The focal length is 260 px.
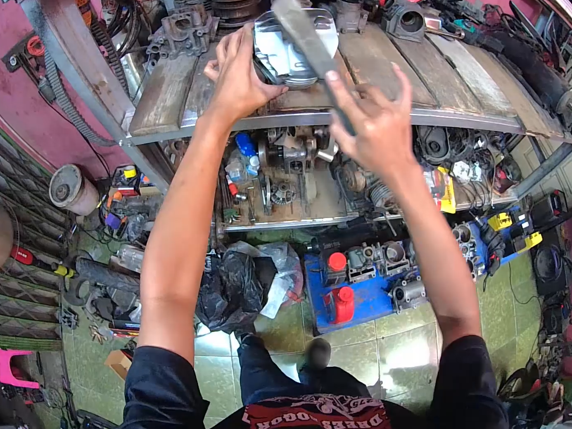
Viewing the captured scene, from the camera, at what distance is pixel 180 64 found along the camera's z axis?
44.9 centimetres

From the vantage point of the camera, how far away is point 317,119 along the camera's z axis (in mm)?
427

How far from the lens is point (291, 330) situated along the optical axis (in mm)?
1226

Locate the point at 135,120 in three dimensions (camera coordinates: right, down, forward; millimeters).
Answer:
(-276, -172, 388)

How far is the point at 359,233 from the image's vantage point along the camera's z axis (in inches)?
52.93

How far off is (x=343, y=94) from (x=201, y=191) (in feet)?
0.699

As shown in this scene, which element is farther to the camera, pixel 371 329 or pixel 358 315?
pixel 371 329

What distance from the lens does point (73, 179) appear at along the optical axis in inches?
47.78

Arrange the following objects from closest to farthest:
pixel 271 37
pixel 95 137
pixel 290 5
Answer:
pixel 290 5 → pixel 271 37 → pixel 95 137

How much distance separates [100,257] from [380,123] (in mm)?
1774

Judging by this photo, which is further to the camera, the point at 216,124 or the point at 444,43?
the point at 444,43

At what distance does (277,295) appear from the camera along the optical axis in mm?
1152

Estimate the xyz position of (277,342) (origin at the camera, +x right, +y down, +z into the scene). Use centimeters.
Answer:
(-3.9, 67.7, 123.0)

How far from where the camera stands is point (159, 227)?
0.929 ft

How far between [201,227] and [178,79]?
12.94 inches

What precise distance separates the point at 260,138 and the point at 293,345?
3.356 ft

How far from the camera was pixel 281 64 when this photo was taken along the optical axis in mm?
311

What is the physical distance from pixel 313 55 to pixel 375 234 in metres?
1.201

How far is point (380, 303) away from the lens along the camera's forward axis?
0.838 meters

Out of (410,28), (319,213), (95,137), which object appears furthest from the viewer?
(319,213)

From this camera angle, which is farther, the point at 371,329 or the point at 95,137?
the point at 371,329

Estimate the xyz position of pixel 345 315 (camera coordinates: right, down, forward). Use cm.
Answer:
(17.2, 29.2, 68.2)

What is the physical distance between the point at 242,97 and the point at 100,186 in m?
1.794
